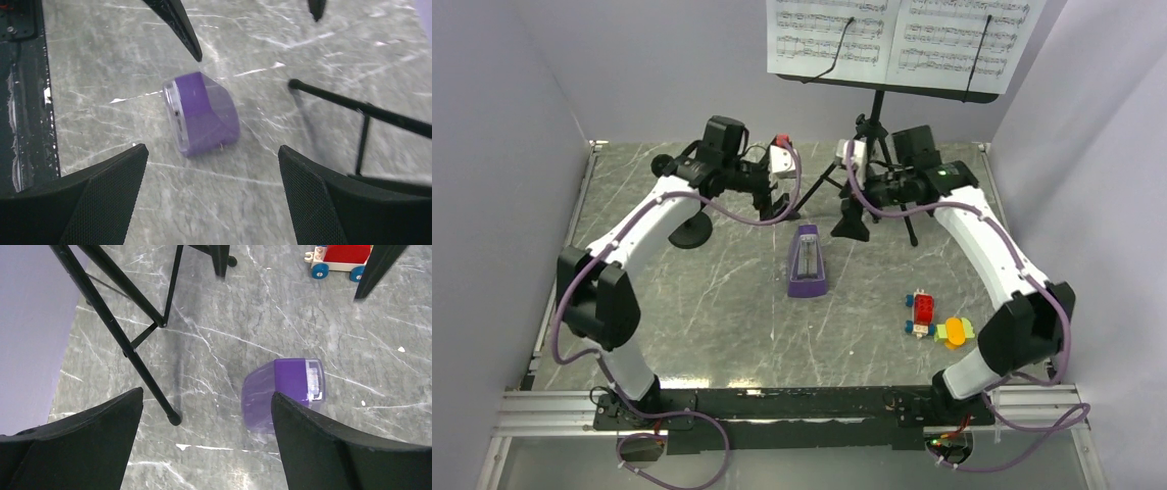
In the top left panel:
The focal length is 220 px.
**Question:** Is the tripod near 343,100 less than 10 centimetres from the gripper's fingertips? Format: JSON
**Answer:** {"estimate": false}

